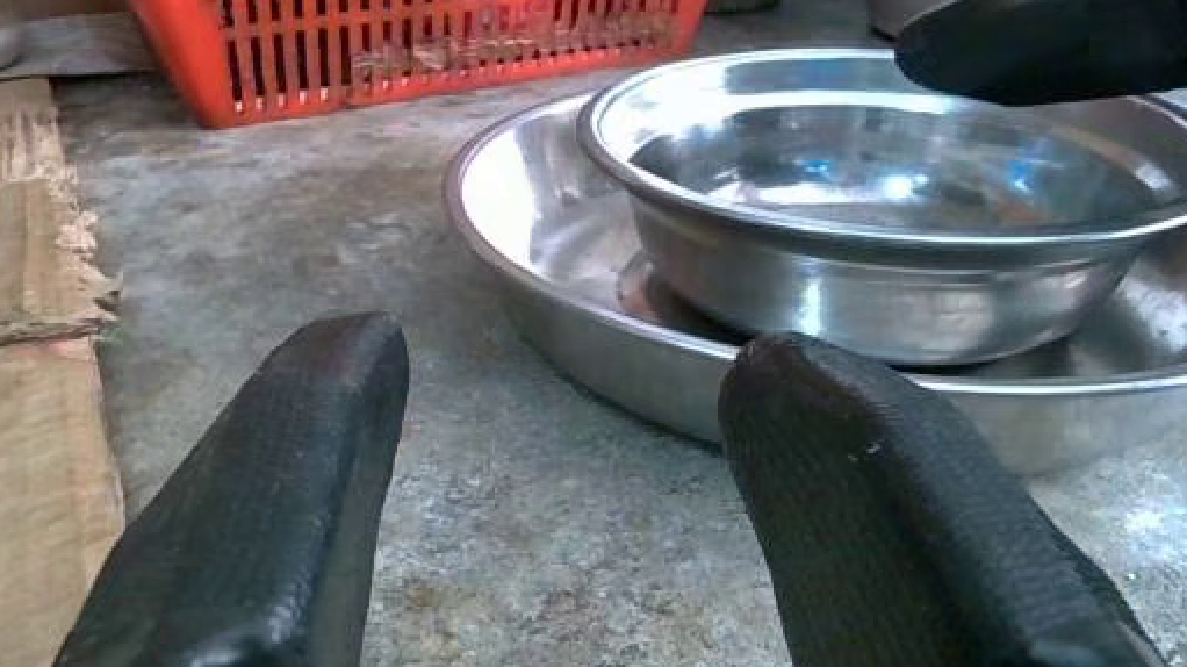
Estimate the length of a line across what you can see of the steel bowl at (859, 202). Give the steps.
Real size: about 10.7 cm
Opposite edges: (592, 155), (1136, 251)
Apparent size = sqrt((1136 - 592)^2 + (251 - 155)^2) = 552 px
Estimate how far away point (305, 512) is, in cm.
6.6
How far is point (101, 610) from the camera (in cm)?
6.1
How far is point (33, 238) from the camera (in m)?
0.269
